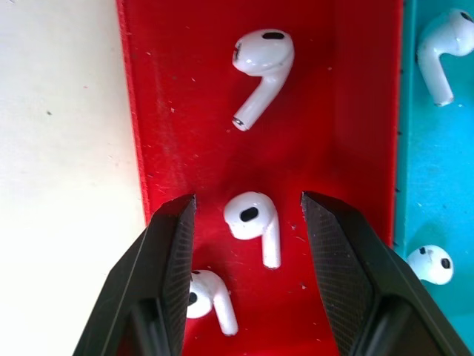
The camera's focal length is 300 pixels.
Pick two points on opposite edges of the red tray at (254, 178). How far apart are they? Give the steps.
Actual size ~ 7.8 cm
Edges: (141, 178), (393, 178)
Size in the image = 393 - 141 = 252 px
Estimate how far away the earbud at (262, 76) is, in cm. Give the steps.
Actual size ~ 2.4 cm
Edges: (262, 30), (263, 110)
Size in the image = sqrt((263 - 262)**2 + (110 - 30)**2) = 80 px
Distance = focal length * actual size / size in the image = 300 * 2.4 / 80 = 9.0 cm
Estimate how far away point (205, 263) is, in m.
0.113
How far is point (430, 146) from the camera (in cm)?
11.4
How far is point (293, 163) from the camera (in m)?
0.107
